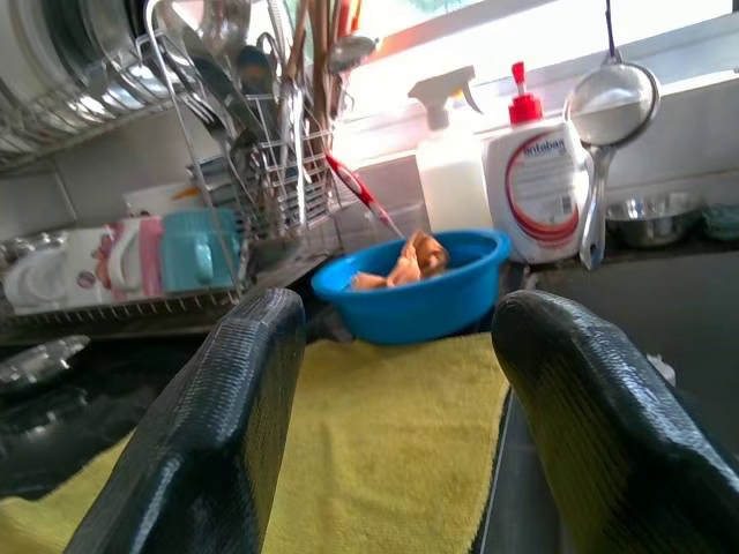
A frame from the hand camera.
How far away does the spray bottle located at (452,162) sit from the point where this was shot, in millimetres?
488 mm.
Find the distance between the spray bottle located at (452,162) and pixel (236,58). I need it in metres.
0.235 m.
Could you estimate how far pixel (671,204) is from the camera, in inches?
17.4 in.
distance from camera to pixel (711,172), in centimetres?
43.5 cm.
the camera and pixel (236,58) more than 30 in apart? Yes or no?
No.
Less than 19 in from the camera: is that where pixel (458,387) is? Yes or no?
Yes.
